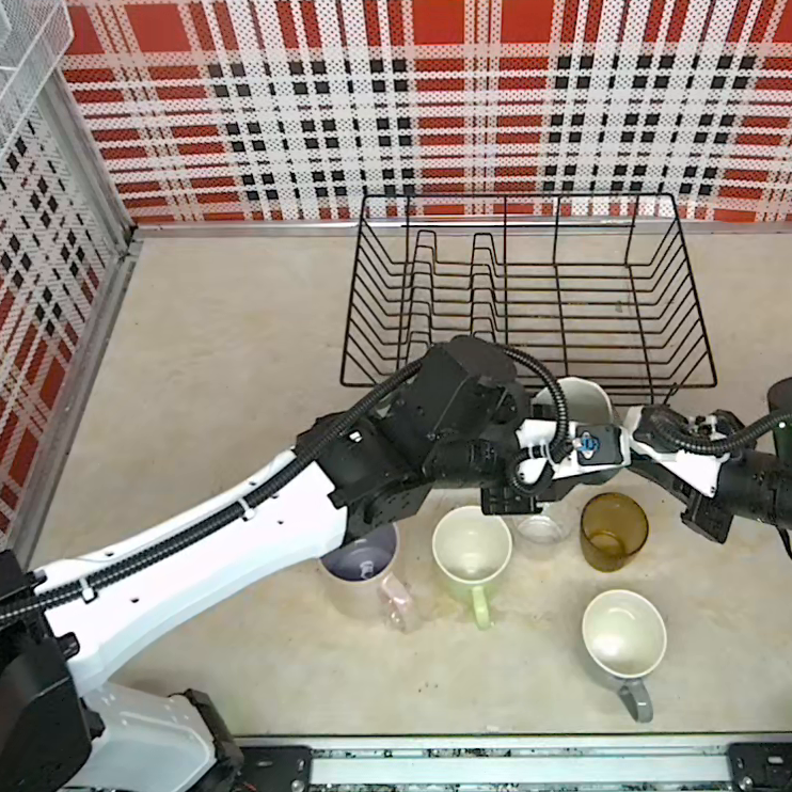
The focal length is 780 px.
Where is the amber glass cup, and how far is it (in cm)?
(614, 528), 90.1 cm
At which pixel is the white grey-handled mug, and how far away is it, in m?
(624, 634), 0.851 m
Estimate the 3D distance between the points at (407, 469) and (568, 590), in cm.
42.0
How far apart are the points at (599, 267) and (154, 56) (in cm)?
69.5
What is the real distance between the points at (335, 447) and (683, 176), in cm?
87.3
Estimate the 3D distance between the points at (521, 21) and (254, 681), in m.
0.838
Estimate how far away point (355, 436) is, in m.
0.556
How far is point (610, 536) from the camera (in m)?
0.906
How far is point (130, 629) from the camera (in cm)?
43.3
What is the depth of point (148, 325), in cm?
113.5
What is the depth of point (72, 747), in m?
0.433
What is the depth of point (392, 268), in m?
1.148
